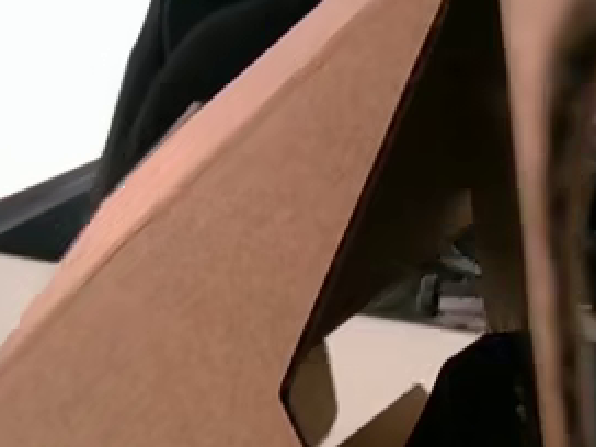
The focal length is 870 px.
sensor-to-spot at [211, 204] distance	7 cm
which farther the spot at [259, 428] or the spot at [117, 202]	the spot at [117, 202]
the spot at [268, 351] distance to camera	7 cm
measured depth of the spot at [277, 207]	7 cm
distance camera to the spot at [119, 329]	8 cm
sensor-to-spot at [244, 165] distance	7 cm
